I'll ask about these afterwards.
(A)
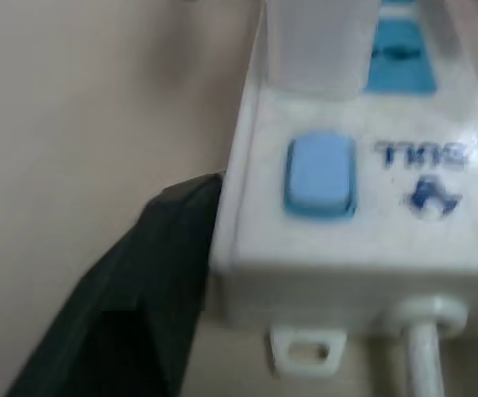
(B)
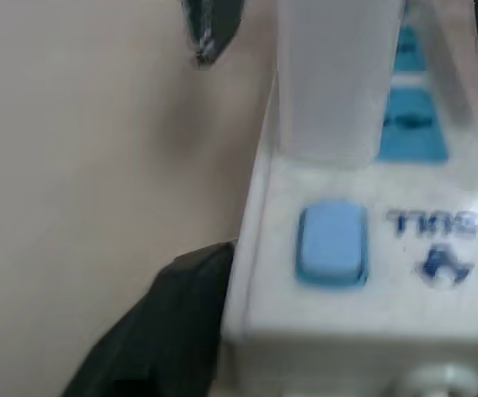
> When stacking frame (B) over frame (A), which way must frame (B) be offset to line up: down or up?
Up.
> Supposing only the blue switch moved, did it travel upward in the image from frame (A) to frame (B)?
No.
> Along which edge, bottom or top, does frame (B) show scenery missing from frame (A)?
Top.
